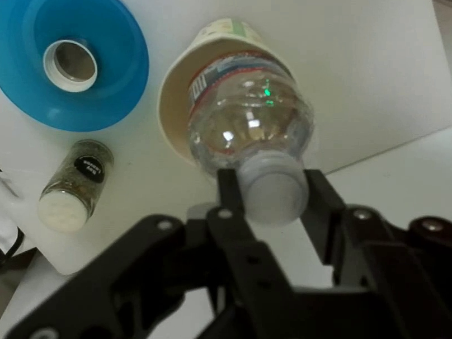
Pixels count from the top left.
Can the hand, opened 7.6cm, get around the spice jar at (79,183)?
yes

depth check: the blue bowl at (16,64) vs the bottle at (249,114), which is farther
the blue bowl

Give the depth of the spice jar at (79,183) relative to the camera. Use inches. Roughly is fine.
13in

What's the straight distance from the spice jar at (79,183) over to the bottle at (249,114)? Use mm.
193mm

